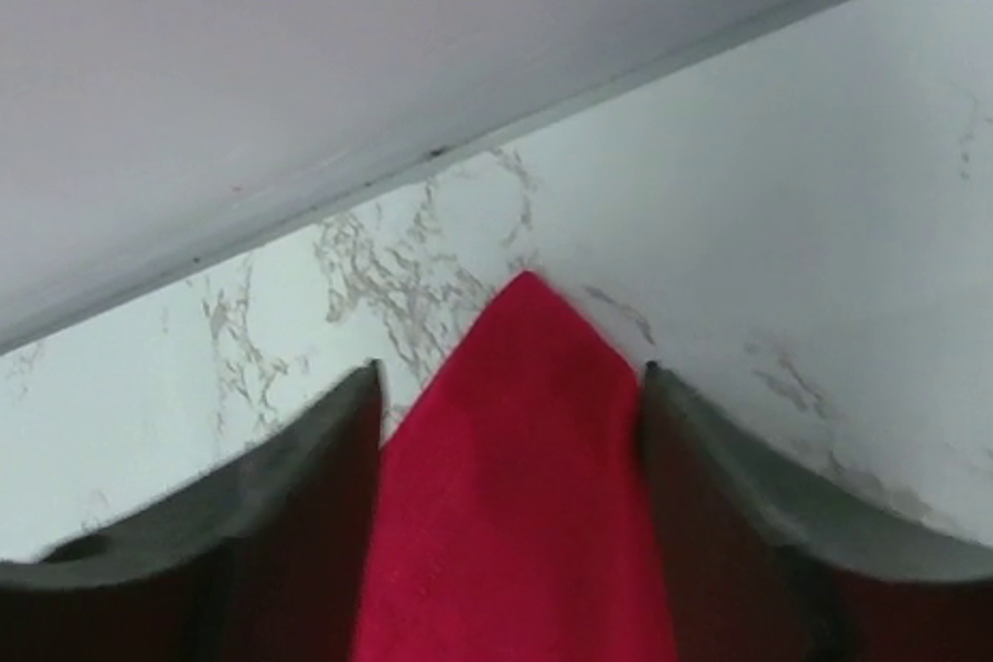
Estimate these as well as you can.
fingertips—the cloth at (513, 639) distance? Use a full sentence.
Measured at the fingertips, my distance to the cloth at (513, 639) is 5.1 cm.

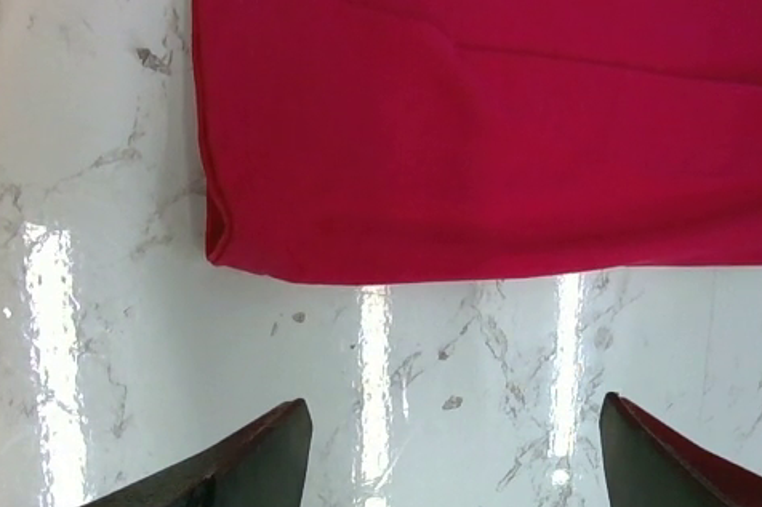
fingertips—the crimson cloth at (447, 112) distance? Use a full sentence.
Measured at the fingertips, my distance to the crimson cloth at (447, 112) is 17.3 cm.

